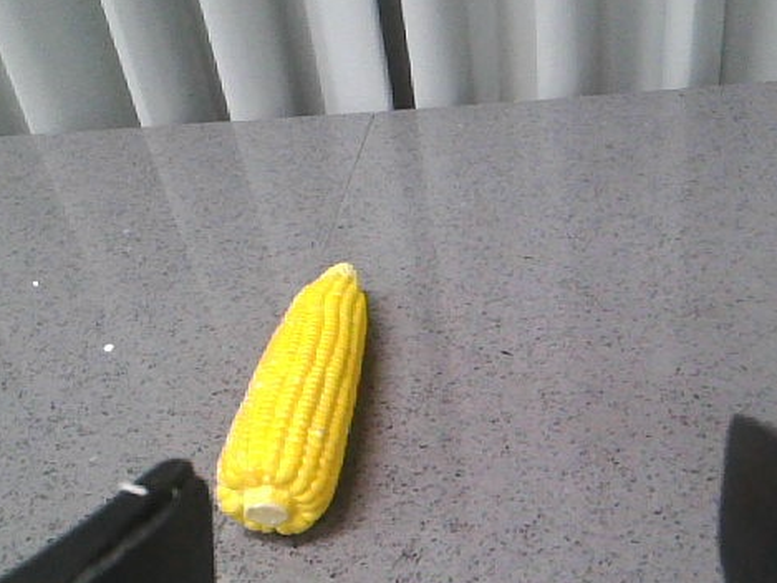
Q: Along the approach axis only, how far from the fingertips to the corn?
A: 18.6 cm
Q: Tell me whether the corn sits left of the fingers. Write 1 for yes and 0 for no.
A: 1
